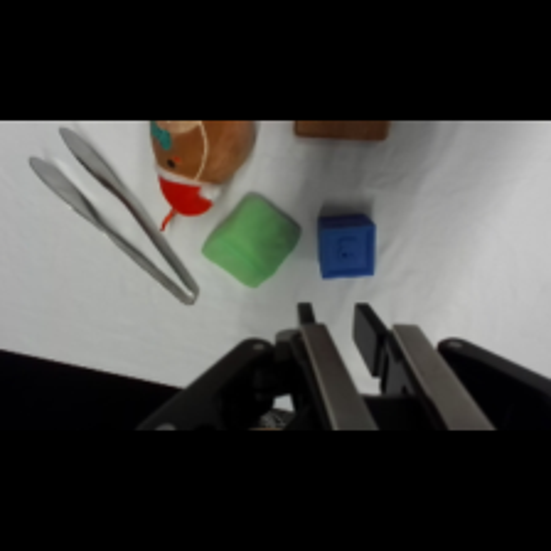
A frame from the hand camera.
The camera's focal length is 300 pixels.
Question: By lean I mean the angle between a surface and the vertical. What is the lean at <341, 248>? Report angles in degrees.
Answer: 89

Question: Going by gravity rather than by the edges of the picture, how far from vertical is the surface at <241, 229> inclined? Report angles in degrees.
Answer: 59

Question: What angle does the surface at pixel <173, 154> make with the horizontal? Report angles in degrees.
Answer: 20

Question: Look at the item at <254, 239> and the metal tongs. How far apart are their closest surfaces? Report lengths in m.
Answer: 0.042

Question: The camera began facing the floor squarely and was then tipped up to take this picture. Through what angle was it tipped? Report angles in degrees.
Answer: 23

